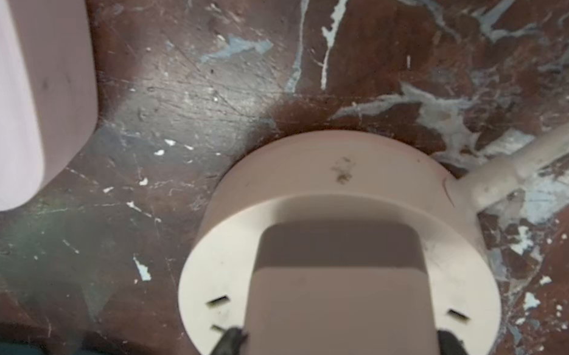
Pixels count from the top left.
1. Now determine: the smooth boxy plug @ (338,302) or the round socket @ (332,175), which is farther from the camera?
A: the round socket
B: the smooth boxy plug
A
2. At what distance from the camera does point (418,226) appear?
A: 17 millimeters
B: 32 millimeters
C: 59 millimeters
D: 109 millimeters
D
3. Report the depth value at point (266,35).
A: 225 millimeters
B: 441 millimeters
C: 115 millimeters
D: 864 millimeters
C
